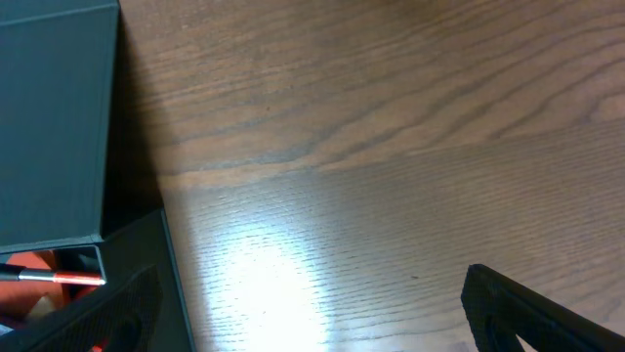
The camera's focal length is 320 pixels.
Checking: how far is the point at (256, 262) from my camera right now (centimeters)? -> 28.4 cm.
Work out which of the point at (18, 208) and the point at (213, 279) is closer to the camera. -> The point at (18, 208).
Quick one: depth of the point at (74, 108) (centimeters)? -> 22.6 cm.
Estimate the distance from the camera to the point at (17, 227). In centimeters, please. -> 20.4 cm.
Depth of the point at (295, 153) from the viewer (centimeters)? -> 26.5 cm.
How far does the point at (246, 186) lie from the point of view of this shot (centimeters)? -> 27.2 cm.
